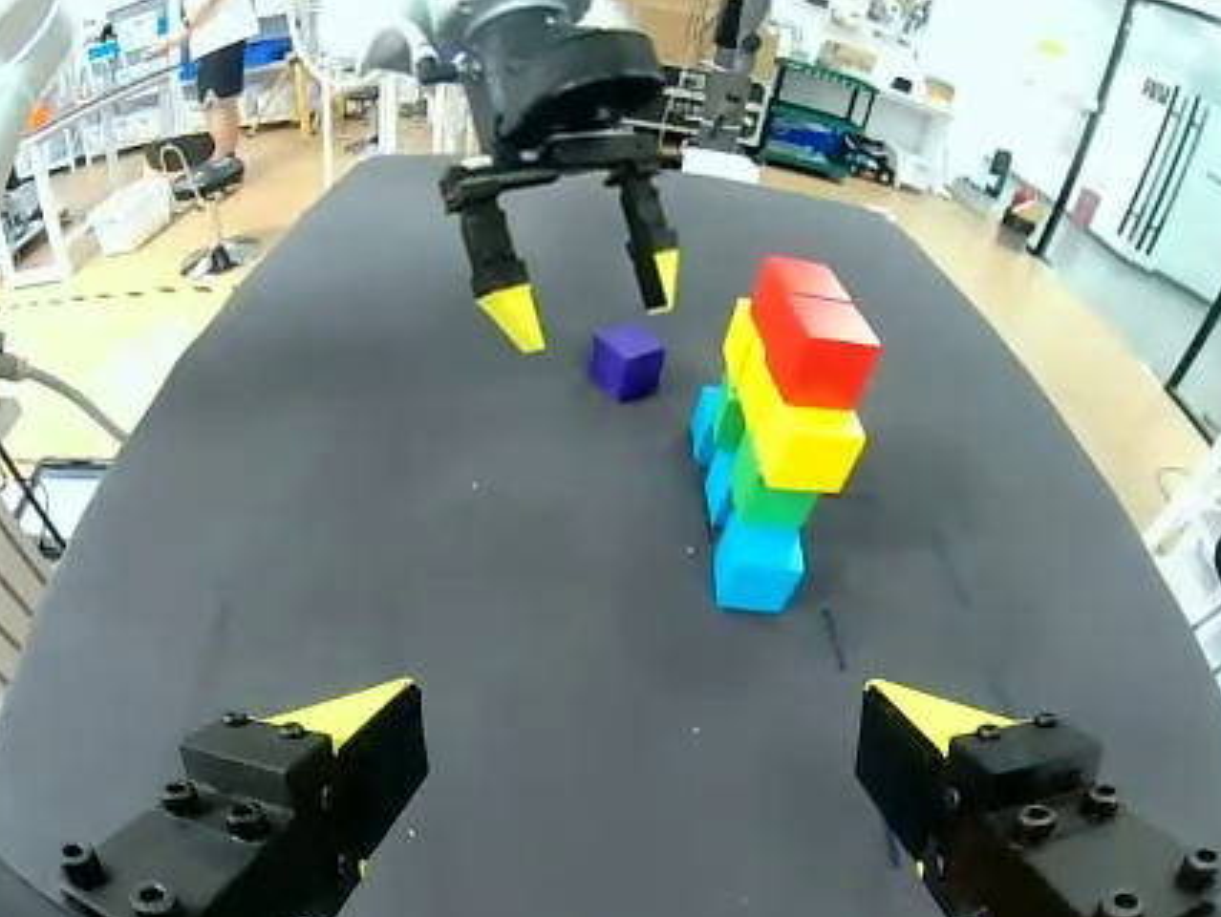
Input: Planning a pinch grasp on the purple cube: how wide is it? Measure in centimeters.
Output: 4.3 cm.
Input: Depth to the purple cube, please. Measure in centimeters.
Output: 32.3 cm.
